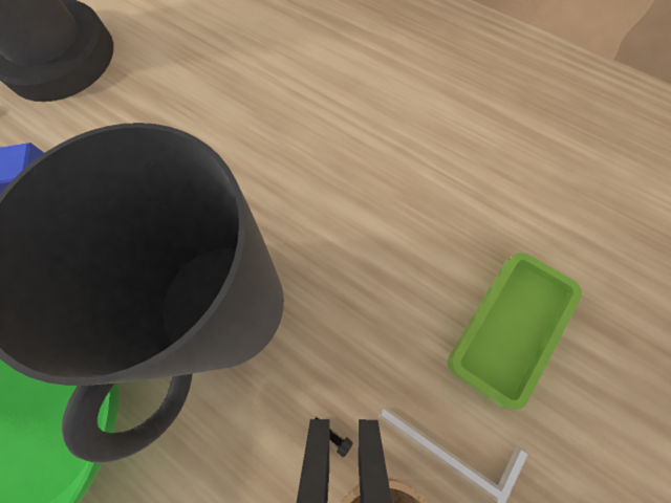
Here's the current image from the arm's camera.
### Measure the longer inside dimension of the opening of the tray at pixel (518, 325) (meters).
0.073

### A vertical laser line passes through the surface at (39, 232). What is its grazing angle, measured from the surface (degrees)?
3

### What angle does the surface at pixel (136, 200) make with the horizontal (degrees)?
86

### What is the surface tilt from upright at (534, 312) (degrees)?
90

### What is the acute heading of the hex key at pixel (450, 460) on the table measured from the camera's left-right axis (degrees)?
34

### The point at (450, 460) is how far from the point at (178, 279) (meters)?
0.185

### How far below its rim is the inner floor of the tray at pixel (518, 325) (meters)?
0.008

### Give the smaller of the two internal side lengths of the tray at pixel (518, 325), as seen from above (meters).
0.033

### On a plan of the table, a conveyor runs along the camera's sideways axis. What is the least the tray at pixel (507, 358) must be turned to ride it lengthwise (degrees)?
55

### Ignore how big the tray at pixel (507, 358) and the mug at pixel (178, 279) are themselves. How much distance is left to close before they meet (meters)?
0.098

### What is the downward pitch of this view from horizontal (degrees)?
70

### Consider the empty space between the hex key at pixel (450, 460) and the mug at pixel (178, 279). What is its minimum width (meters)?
0.074

